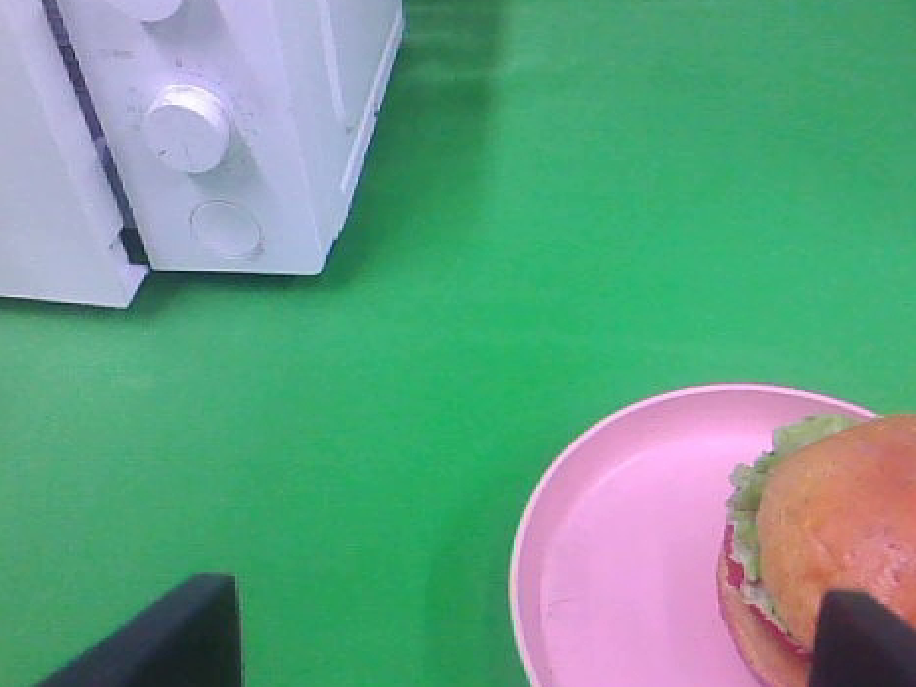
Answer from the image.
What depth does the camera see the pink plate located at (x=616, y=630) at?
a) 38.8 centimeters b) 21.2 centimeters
a) 38.8 centimeters
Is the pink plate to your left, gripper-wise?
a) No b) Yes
a) No
